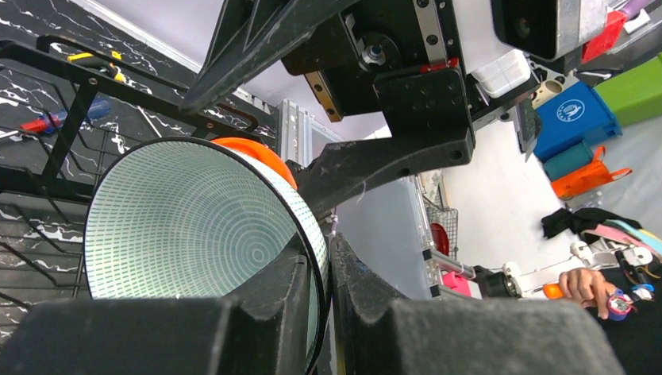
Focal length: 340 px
What depth would a depth sensor at the camera report for the surface at [416, 127]?
a) 21.7 centimeters
b) 31.8 centimeters
-> a
Please estimate how far the surface at [502, 216] lies from the surface at [484, 160].
a) 52.2 centimeters
b) 83.0 centimeters
-> a
Estimate how far from the lens the surface at [259, 365] is.
a) 4.4 centimeters
b) 6.9 centimeters
c) 2.8 centimeters
d) 10.8 centimeters
-> a
Check which of the surface at [300, 294] and the surface at [484, 160] is farther from the camera.
a) the surface at [484, 160]
b) the surface at [300, 294]
-> a
depth of the surface at [153, 245]
a) 26.8 centimeters
b) 16.5 centimeters
-> b
Please report the distance between the lens and the surface at [531, 183].
a) 255.0 centimeters
b) 378.3 centimeters
c) 171.9 centimeters
-> a
